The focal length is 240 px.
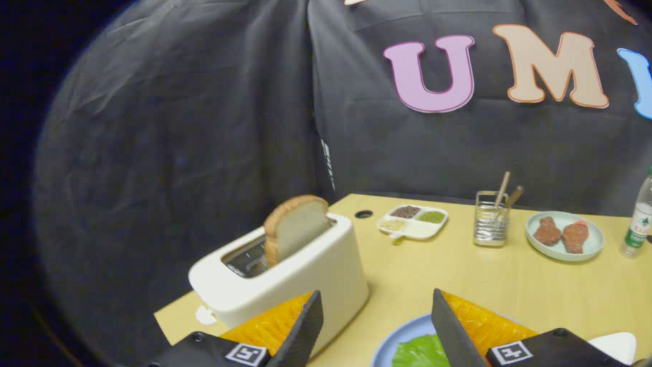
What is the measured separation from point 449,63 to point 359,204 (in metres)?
0.652

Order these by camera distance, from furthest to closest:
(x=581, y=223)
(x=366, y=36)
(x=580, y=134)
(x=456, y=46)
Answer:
(x=366, y=36)
(x=456, y=46)
(x=580, y=134)
(x=581, y=223)

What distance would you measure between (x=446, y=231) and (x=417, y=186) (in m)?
0.345

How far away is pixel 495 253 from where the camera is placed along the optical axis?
0.380 metres

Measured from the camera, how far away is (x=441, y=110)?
2.322 ft

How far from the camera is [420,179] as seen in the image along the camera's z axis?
0.820m

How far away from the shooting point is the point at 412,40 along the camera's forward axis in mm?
680

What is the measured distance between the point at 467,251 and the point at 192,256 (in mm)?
777

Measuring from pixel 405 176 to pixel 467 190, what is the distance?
0.238m

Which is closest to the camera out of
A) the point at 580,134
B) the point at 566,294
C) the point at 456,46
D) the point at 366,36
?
the point at 566,294

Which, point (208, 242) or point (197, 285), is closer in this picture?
point (197, 285)

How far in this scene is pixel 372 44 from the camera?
0.785m

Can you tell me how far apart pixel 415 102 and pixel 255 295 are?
81.8 centimetres

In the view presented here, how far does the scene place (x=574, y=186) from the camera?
0.443 m

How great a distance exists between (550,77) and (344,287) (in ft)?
2.811

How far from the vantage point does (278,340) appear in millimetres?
83

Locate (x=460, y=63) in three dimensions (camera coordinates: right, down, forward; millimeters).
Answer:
(409, -481, 602)

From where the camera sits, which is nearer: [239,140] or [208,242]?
[208,242]

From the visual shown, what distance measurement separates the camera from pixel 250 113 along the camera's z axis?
0.779 metres

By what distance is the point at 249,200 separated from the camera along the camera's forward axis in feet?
2.648

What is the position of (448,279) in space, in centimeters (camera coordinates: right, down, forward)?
(21.4, 20.0, 35.4)

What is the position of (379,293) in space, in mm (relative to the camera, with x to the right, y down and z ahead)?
(85, 222, 367)

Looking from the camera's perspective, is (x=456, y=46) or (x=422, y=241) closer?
(x=422, y=241)
